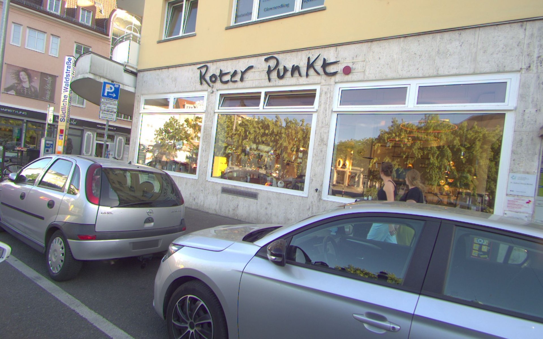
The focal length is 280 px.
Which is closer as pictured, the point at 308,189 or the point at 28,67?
the point at 308,189

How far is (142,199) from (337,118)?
4449 millimetres

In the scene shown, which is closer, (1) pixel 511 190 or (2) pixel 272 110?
(1) pixel 511 190

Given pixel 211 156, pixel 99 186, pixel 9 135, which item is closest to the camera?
pixel 99 186

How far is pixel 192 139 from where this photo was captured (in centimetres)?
1574

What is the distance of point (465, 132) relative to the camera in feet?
37.7

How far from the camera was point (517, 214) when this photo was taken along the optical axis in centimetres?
465

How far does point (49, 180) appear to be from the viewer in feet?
12.1

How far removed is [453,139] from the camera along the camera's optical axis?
12.2 metres

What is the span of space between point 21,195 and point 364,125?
10619 mm

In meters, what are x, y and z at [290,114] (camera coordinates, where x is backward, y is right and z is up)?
(-6.94, 0.45, 1.50)

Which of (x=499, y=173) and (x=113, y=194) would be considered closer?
(x=113, y=194)

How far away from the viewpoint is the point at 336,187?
21.2 feet

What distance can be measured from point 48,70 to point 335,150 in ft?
84.7

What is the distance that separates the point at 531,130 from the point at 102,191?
650 cm

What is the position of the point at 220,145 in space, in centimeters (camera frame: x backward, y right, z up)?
(-854, -160, 95)

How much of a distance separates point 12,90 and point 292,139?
22.5 m

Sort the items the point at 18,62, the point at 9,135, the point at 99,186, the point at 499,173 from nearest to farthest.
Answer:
1. the point at 99,186
2. the point at 499,173
3. the point at 18,62
4. the point at 9,135

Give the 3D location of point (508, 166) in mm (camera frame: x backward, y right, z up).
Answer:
(-4797, 4049, 176)

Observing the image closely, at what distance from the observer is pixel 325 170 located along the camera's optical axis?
6.41 m

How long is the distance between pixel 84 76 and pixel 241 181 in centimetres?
622

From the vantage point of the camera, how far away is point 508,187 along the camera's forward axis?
475 centimetres

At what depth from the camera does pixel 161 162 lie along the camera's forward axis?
36.4ft
